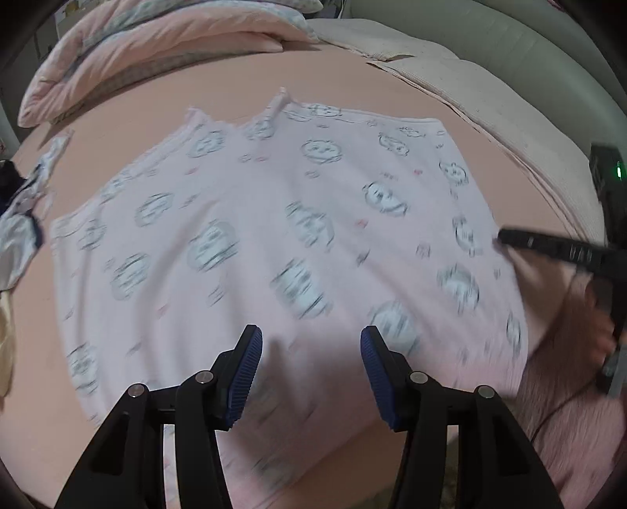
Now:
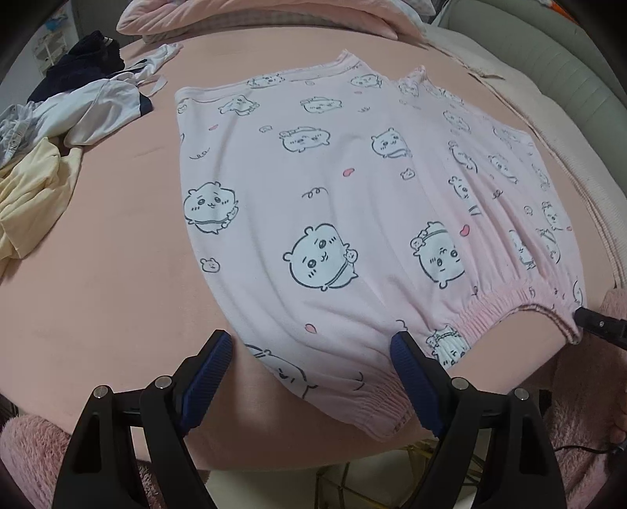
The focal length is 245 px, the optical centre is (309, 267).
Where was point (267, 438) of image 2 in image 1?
out of view
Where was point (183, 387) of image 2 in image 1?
on the gripper
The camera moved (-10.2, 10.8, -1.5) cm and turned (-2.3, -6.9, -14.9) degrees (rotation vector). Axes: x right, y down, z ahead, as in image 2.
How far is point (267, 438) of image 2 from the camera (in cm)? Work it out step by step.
Same point in image 1: out of view, so can't triangulate
Estimated depth ≈ 11.4 cm
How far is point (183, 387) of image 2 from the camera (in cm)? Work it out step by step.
Same point in image 1: it moves with the camera, so can't triangulate
Estimated depth ≈ 7.0 cm
